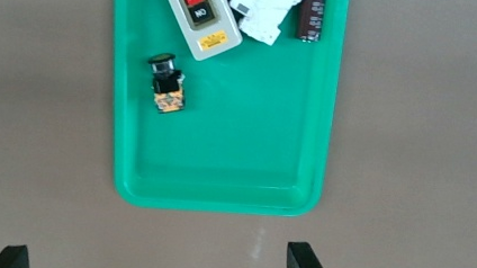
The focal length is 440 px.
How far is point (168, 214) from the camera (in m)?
0.601
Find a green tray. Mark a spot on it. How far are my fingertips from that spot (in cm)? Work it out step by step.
Where the fingertips would meet: at (160, 252), depth: about 16.4 cm
Green tray: at (243, 150), depth: about 56.8 cm
Forward = object depth - fingertip depth = 56.8 - 16.4 = 40.4 cm
Right of the fingertips: about 8.3 cm
Down from the fingertips: about 2.0 cm
Total distance = sqrt(forward^2 + right^2 + down^2) = sqrt(40.4^2 + 8.3^2 + 2.0^2) = 41.3 cm
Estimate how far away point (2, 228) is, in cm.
62.0
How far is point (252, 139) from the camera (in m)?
0.563
